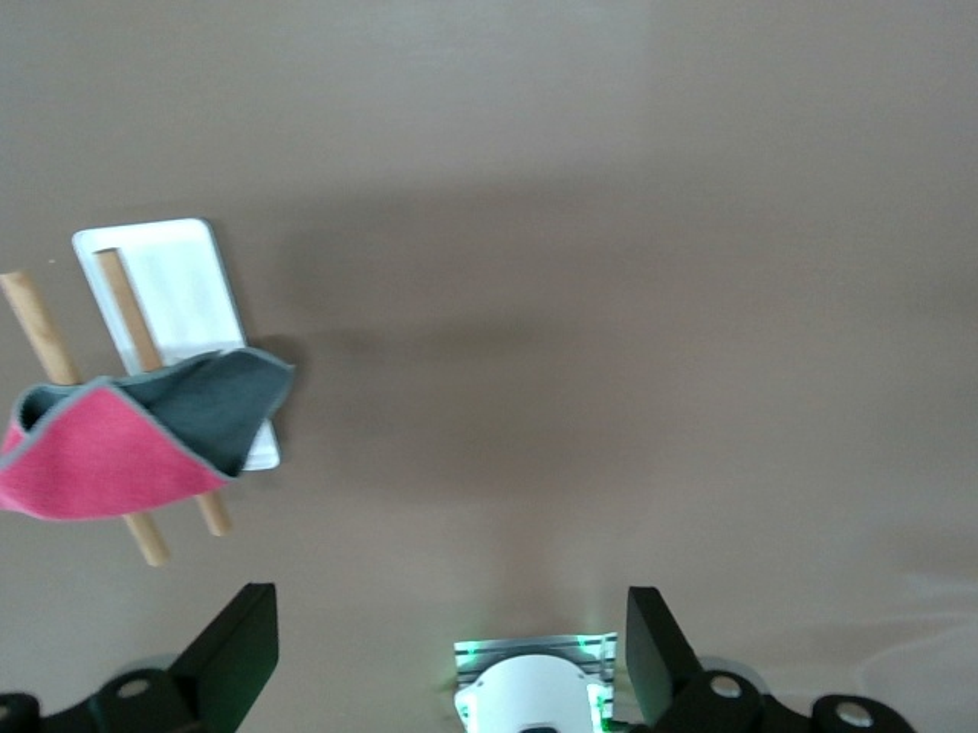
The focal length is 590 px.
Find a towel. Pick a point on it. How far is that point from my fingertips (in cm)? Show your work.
Where the fingertips would meet: pixel (456, 596), depth ≈ 16.4 cm
Towel: pixel (107, 446), depth ≈ 39.4 cm
Forward = object depth - fingertip depth = 39.4 - 16.4 = 23.0 cm
Right of the fingertips ≈ -24.8 cm
Down from the fingertips ≈ -1.3 cm
Distance = √(forward² + right² + down²) = √(23.0² + (-24.8)² + (-1.3)²) = 33.8 cm
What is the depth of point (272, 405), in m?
0.487
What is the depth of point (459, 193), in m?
0.471
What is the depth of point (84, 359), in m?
0.517
